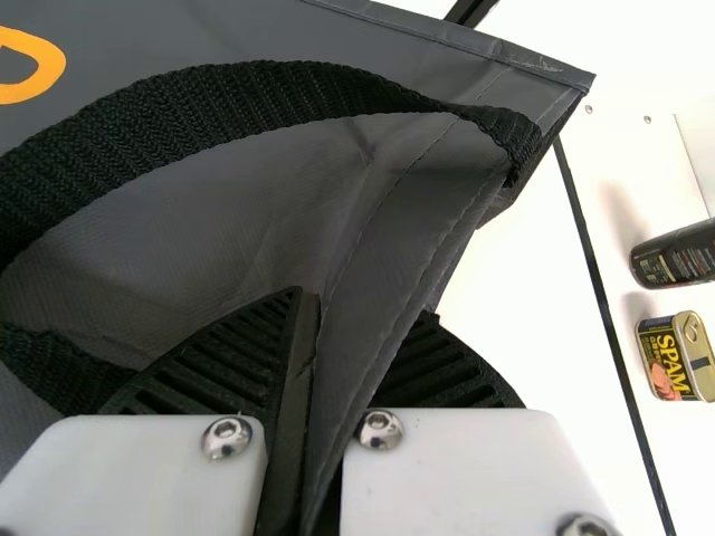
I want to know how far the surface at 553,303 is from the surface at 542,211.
10.7 cm
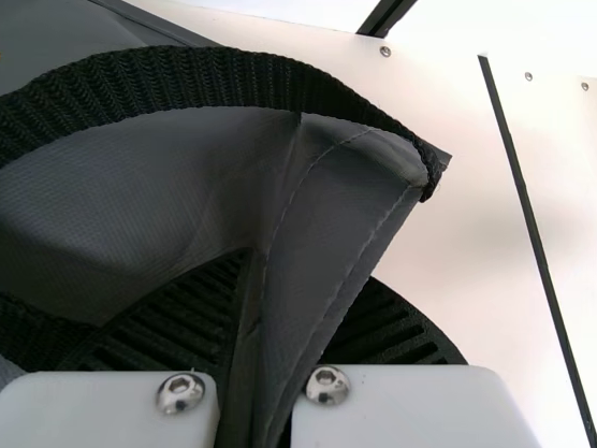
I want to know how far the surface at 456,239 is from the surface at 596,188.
29.8 cm
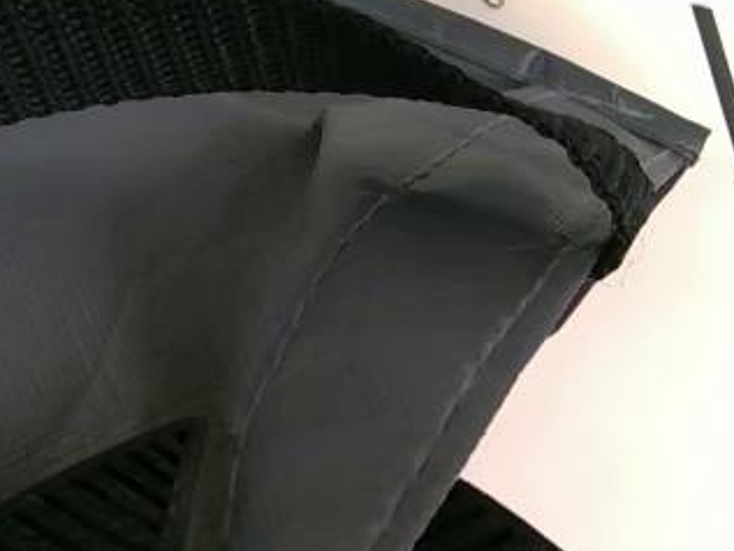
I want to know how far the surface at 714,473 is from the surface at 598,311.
10.3 cm
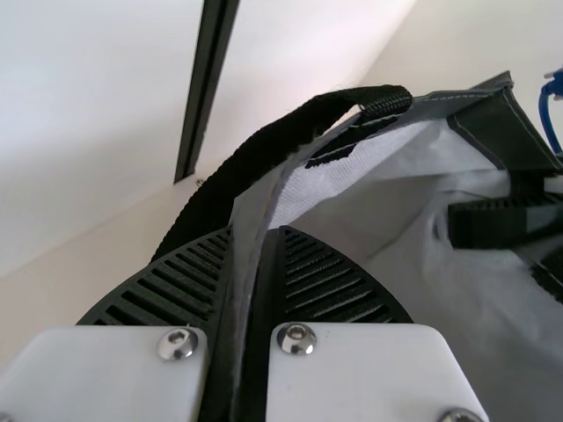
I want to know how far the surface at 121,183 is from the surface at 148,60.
16.5 cm
